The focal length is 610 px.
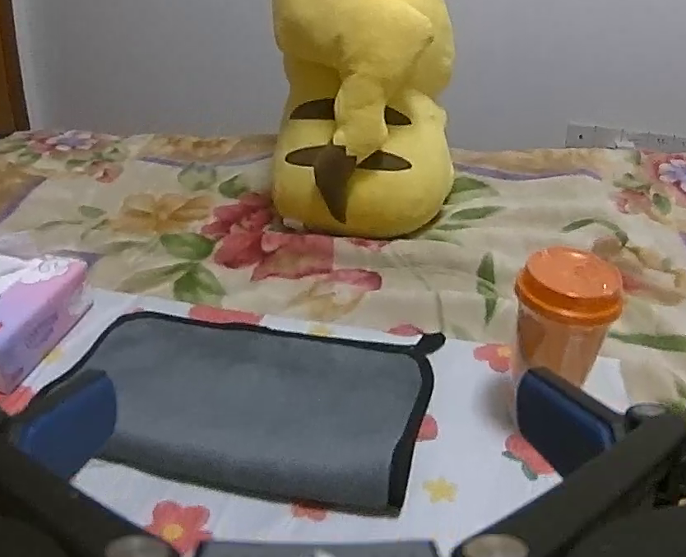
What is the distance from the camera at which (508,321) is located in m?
0.614

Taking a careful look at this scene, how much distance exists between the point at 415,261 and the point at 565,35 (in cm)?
115.6

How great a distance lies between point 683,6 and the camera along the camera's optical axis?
1.389m

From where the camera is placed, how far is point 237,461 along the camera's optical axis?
16.04 inches

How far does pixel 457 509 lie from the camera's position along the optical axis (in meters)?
0.398

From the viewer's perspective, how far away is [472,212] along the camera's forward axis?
827 mm

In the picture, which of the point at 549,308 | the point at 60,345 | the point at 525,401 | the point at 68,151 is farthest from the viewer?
the point at 68,151

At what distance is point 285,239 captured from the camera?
746 mm

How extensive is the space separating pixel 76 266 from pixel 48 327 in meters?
0.072

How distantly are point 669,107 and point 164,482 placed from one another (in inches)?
66.80

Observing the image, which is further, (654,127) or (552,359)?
(654,127)

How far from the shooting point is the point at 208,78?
5.767 ft

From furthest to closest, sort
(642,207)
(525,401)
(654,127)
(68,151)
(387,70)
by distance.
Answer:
(654,127) > (68,151) > (642,207) > (387,70) > (525,401)

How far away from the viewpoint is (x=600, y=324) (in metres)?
0.393

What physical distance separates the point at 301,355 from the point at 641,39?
147.1cm

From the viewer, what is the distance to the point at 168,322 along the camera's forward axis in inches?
22.37

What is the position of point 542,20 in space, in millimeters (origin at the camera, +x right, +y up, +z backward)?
(554, 695, -1503)

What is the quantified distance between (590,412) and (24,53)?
2200 mm

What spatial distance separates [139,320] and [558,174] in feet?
2.187

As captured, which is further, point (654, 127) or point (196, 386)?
point (654, 127)

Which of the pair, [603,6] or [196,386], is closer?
[196,386]

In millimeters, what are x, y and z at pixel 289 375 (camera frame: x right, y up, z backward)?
(-44, -82, -508)

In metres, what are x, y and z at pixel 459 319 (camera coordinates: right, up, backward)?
(0.120, -0.043, -0.620)
